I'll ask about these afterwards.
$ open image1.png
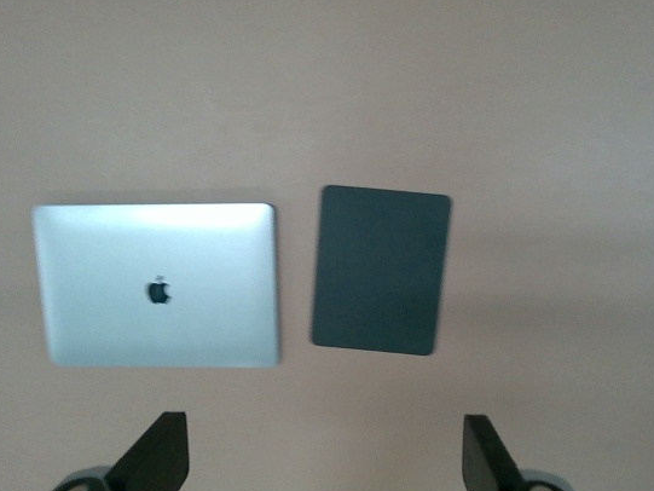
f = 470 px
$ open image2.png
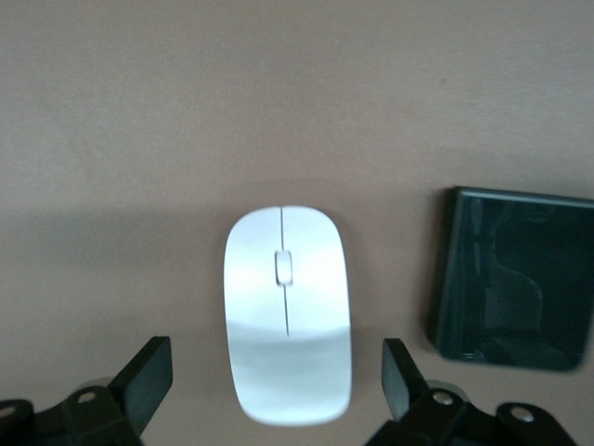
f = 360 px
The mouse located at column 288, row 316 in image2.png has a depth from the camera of 0.157 metres.
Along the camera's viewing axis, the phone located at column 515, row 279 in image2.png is 0.164 metres out.
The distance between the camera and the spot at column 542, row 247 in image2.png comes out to 0.161 metres.
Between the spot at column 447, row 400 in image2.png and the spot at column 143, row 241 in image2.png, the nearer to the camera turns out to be the spot at column 447, row 400 in image2.png.
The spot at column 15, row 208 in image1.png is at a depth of 0.621 metres.
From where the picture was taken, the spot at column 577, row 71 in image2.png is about 0.163 metres away.
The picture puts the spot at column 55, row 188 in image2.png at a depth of 0.178 metres.
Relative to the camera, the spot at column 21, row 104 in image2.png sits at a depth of 0.174 metres.
